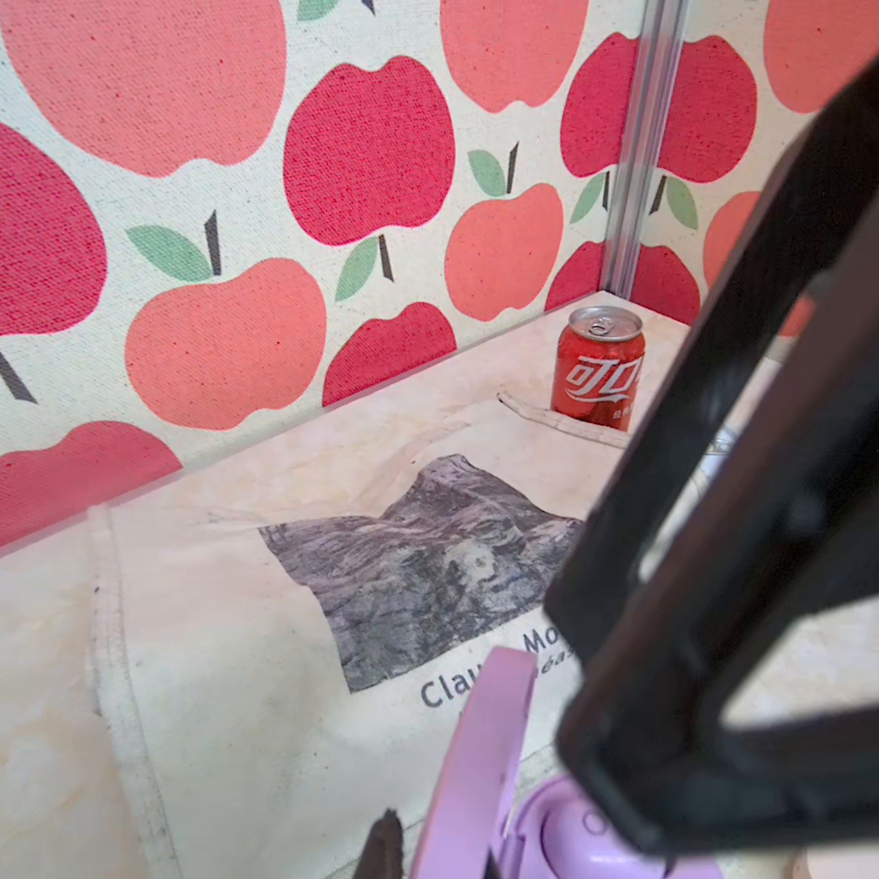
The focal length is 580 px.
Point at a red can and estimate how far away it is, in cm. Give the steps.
Position in the image: (602, 342)
Opposite edges: (557, 355), (639, 373)
Apparent size = √((639 − 557)² + (373 − 355)²) = 84 px
Physical size ≈ 6.2 cm
Depth = focal length × physical size ÷ apparent size = 580 × 6.2 ÷ 84 = 42.8 cm
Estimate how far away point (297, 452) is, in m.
0.529
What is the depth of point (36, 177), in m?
0.391
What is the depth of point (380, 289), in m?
0.600
